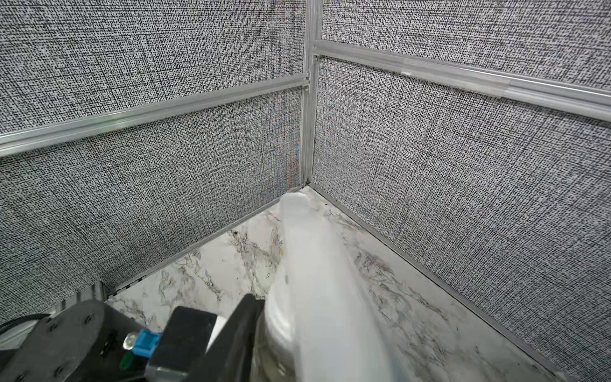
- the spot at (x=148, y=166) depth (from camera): 515 mm
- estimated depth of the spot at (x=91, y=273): 543 mm
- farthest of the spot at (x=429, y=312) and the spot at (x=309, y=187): the spot at (x=309, y=187)
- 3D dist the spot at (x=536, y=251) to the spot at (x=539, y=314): 141 mm
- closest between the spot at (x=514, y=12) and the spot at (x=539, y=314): the spot at (x=514, y=12)
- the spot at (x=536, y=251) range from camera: 417 mm
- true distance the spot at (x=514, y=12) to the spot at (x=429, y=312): 581 mm
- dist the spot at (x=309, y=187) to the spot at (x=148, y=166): 564 mm
